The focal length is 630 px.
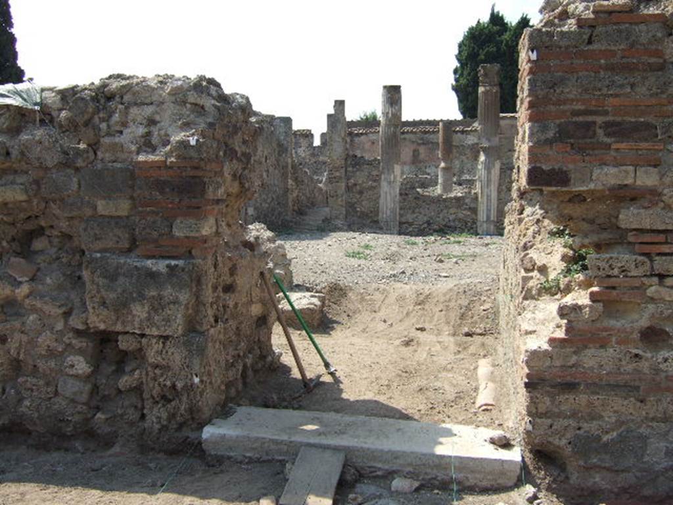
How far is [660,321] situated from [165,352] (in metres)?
2.97

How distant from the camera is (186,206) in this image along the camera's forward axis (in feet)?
13.3

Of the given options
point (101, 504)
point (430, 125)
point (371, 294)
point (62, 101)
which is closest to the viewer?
point (101, 504)

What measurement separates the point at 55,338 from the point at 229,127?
184 centimetres

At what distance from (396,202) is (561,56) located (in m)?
16.3

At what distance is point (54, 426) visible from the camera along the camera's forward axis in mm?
4246

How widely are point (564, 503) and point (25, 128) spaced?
4.12 metres

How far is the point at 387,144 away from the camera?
20.3m

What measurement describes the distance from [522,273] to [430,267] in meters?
6.57

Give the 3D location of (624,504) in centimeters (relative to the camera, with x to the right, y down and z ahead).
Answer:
(161, 141, 355)

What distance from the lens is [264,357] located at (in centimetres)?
549

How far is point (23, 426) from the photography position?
430cm

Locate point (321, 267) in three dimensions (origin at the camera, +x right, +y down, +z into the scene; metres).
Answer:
(-0.26, 0.25, 10.64)

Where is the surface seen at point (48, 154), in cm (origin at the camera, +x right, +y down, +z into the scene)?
(-190, -64, 417)

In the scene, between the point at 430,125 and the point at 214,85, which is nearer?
the point at 214,85

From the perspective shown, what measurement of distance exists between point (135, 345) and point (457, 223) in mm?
16731

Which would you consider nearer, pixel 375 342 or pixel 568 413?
pixel 568 413

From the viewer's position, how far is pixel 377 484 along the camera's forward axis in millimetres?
3662

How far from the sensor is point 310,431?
401cm

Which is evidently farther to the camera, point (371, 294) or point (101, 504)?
point (371, 294)

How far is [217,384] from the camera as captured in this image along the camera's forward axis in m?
4.35

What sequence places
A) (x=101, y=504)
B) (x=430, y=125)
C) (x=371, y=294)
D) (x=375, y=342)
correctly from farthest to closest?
(x=430, y=125) → (x=371, y=294) → (x=375, y=342) → (x=101, y=504)

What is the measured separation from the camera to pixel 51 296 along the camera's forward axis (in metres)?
4.26
